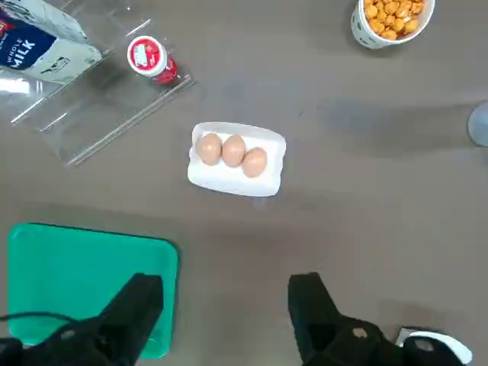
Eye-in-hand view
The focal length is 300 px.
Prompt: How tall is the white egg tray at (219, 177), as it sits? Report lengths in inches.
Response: 1.0

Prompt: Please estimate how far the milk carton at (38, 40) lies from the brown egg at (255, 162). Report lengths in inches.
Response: 13.8

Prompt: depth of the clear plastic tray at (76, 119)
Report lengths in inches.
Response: 22.0

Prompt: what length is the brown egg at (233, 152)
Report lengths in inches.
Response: 2.3

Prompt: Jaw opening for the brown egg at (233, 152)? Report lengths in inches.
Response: 1.6

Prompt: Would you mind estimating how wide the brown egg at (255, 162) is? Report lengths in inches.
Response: 1.7

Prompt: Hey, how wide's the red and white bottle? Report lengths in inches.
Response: 2.0

